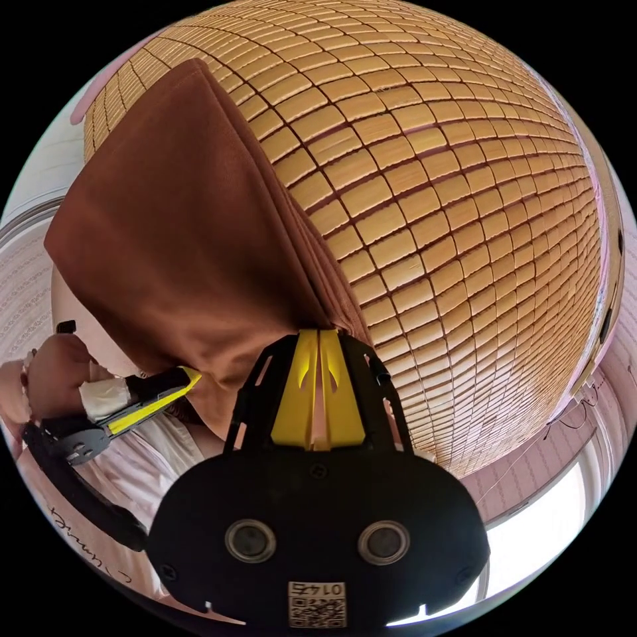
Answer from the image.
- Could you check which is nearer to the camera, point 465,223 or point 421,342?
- Point 465,223, I think.
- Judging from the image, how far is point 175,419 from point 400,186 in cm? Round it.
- They're about 65 centimetres apart.
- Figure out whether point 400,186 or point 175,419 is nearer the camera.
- Should be point 400,186.
